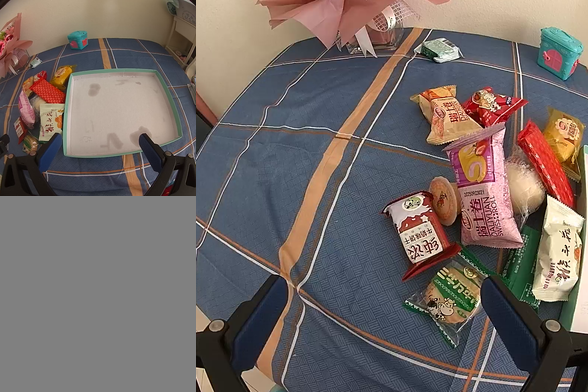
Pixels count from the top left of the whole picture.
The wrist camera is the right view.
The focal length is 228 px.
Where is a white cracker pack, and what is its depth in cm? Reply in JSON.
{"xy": [558, 250], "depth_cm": 14.8}
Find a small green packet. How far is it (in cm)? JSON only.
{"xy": [439, 50], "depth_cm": 31.7}
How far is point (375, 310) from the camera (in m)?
0.204
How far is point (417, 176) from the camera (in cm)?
25.4
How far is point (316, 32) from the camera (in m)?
0.265
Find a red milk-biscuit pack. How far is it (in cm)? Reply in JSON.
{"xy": [419, 235], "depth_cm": 20.4}
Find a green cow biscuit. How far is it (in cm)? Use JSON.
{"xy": [449, 296], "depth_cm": 17.9}
